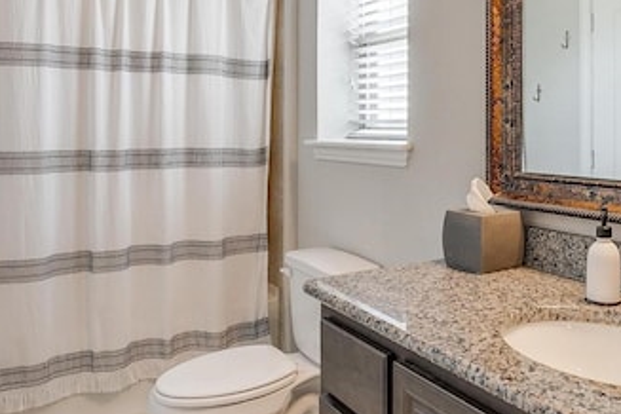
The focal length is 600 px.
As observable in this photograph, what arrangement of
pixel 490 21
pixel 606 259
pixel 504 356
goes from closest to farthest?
1. pixel 504 356
2. pixel 606 259
3. pixel 490 21

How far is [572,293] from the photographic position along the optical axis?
1251 mm

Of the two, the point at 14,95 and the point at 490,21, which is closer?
the point at 490,21

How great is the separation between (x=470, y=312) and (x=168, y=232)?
5.69ft

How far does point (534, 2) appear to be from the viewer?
1397 mm

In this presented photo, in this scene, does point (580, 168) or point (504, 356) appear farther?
point (580, 168)

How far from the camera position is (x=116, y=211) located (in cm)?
256

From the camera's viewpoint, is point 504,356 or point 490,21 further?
point 490,21

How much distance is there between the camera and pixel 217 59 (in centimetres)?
266

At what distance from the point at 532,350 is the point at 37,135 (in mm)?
2004

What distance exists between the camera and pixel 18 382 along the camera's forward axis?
253 centimetres

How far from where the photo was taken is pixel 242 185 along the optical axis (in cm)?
277

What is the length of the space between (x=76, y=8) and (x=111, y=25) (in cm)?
13

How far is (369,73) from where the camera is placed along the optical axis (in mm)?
2529

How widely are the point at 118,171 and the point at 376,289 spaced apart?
1.54 meters

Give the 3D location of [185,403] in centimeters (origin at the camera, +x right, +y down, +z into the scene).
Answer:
(-35, 57, 197)

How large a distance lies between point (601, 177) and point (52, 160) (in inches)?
78.9

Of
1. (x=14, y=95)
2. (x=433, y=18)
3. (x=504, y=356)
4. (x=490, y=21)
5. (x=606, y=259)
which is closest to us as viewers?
(x=504, y=356)

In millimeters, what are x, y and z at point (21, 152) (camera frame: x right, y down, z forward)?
(-1036, -216, 2420)

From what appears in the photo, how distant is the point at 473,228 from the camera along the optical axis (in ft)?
4.73

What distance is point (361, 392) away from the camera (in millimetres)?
1272

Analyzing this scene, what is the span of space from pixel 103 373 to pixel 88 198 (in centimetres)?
69

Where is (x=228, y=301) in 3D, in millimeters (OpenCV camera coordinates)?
(-336, 399, 2809)
